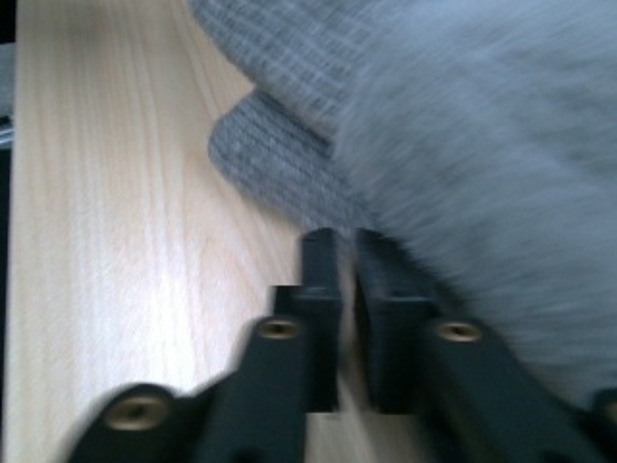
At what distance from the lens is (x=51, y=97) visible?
0.622ft

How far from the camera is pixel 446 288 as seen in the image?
0.083 m

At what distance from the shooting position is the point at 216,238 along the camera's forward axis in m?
0.144

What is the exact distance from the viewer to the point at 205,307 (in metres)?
0.132

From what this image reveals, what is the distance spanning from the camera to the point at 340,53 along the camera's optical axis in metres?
0.113

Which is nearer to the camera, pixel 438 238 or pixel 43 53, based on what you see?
pixel 438 238

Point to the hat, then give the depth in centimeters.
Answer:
(519, 145), 8.9 centimeters

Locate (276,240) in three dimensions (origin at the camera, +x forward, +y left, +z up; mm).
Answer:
(140, 11, -3)

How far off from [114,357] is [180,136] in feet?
0.292

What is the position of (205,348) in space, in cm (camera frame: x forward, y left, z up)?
(12.5, 3.1, -3.5)

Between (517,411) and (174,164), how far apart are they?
14.4 cm

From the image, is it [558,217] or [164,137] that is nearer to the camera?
[558,217]

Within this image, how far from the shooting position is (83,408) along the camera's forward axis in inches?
4.71

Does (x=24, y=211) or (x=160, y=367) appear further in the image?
(x=24, y=211)

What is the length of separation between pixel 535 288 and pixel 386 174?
1.71 inches

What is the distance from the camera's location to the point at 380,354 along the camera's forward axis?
77 millimetres

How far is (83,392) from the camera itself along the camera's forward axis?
0.122 m
